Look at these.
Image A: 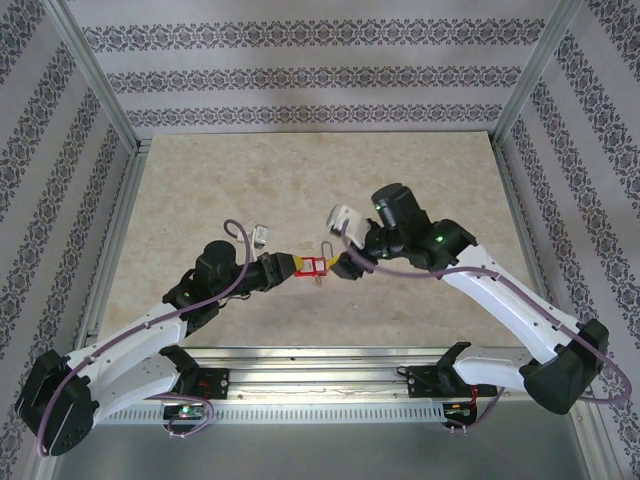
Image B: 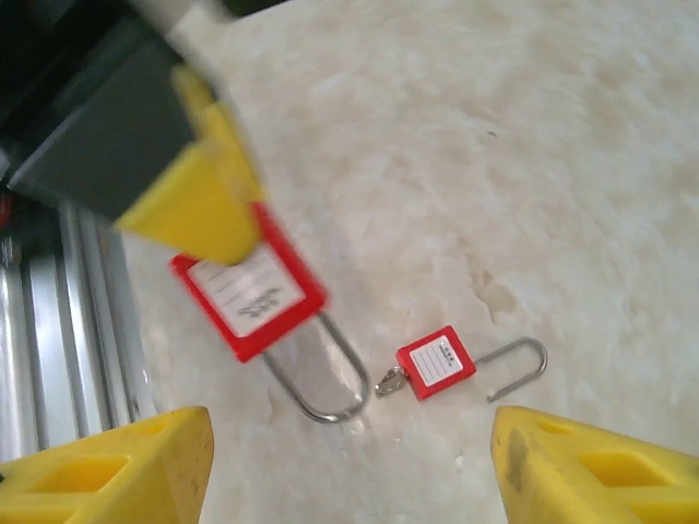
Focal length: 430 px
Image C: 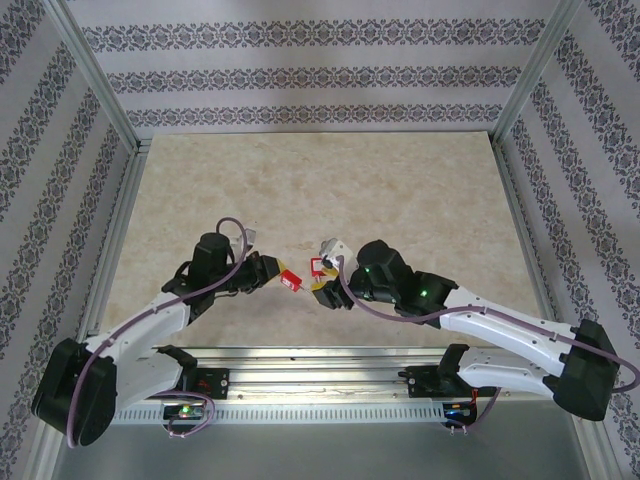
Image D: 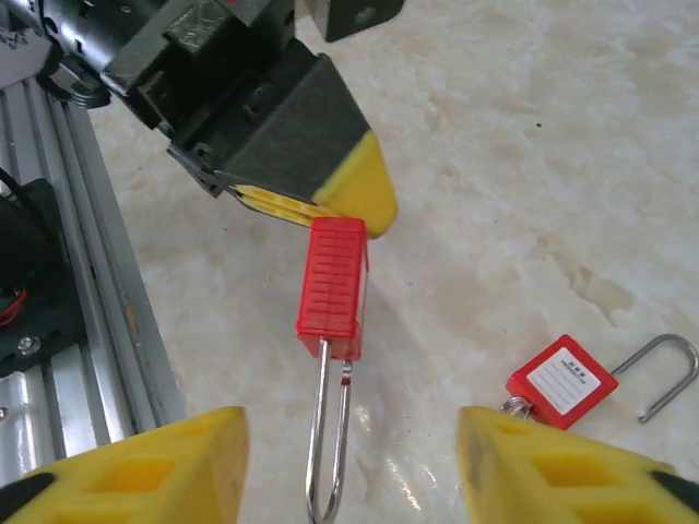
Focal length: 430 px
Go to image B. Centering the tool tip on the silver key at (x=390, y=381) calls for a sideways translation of 30 mm to the right.
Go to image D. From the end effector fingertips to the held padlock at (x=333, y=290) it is 58 mm.
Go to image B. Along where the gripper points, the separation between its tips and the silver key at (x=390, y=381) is 183 mm.
